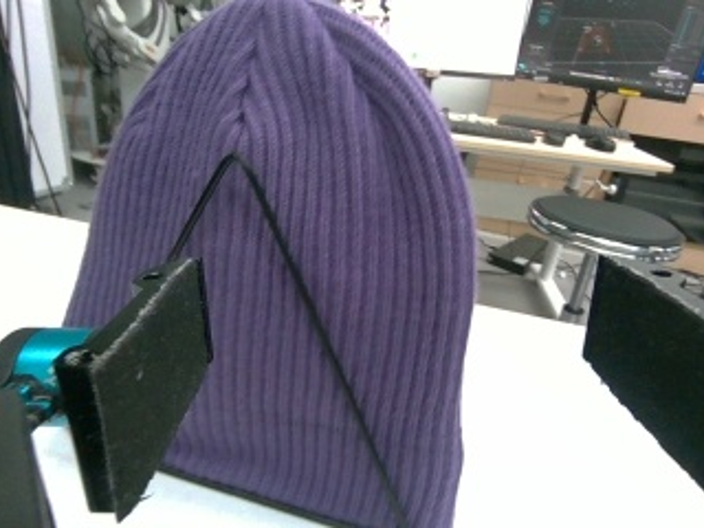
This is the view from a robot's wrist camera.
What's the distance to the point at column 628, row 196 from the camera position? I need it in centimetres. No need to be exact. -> I'd estimate 232 cm.
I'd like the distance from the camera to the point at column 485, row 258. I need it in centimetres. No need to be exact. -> It's about 224 cm away.
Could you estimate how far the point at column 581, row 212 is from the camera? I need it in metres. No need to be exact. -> It's 1.06 m away.
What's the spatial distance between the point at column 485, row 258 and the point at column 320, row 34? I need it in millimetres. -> About 2152 mm apart.
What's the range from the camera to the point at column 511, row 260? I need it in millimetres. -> That's 2144 mm.
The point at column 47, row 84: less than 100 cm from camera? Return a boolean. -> False
